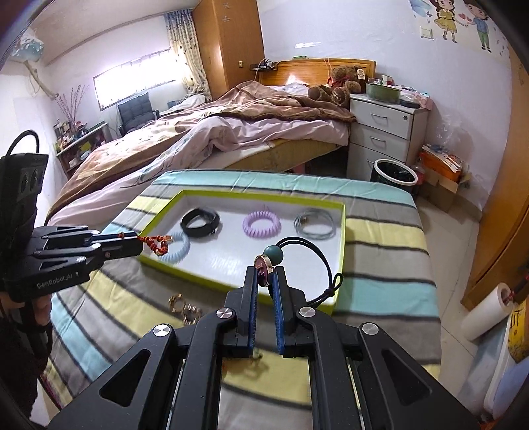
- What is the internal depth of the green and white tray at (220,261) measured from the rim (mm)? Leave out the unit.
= 28
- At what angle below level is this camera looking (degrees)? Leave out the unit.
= 40
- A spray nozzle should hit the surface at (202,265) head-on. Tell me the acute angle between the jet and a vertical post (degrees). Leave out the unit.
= 1
